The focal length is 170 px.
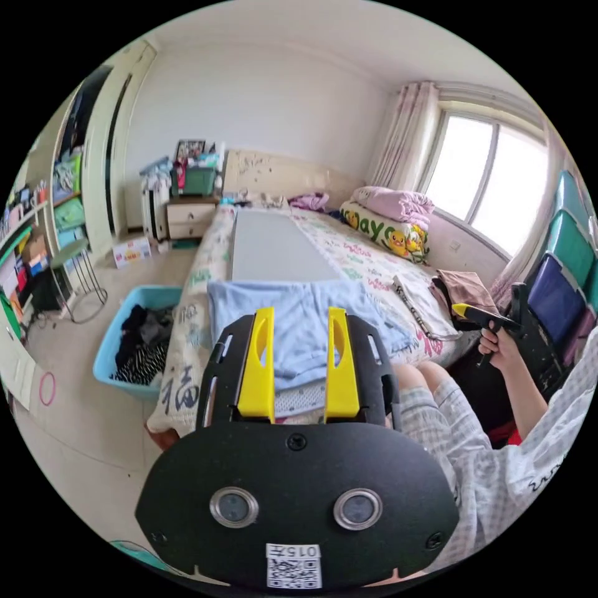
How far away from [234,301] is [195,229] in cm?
166.1

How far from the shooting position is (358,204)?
176.3 cm

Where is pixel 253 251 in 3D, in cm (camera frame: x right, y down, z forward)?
(-23.0, -25.2, 79.9)

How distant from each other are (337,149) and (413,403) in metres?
2.932

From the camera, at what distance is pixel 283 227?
1.205 m

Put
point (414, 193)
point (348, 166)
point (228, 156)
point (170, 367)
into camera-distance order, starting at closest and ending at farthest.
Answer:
point (170, 367)
point (414, 193)
point (228, 156)
point (348, 166)

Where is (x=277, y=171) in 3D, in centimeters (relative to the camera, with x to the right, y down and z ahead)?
(-30.8, -172.7, 188.7)

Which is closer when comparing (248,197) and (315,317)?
(315,317)

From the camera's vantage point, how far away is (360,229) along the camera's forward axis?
1719mm

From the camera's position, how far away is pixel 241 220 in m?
1.153

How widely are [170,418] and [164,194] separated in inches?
84.09

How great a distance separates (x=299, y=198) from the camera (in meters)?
2.052

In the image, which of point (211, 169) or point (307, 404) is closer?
point (307, 404)

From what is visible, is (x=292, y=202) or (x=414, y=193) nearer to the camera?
(x=414, y=193)

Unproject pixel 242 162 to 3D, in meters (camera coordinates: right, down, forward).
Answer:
(-0.730, -1.758, 1.686)

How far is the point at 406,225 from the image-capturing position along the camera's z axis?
50.75 inches

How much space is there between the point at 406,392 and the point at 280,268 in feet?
2.024

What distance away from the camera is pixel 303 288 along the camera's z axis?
56.1cm

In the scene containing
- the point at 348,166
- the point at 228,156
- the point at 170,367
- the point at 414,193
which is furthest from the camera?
the point at 348,166

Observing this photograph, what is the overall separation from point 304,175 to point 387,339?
95.16 inches

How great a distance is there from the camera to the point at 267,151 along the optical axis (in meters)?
1.693

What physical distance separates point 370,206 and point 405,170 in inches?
33.24

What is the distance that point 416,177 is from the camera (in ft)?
5.044
